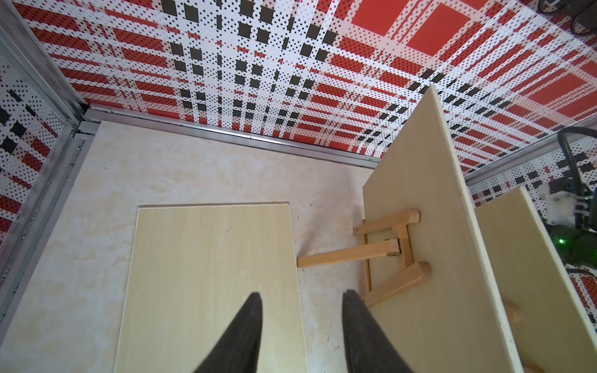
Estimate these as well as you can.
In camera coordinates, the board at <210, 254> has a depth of 40.6 cm.
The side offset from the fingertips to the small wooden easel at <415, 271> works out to 14.1 cm right.
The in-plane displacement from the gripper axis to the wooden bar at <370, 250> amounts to 10.5 cm right and 14.3 cm down.
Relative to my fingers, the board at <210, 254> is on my left.
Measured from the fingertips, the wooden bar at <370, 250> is 25.5 cm away.
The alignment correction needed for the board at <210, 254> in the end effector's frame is 17.7 cm left and 20.8 cm down.
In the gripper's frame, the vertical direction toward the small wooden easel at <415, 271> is down.
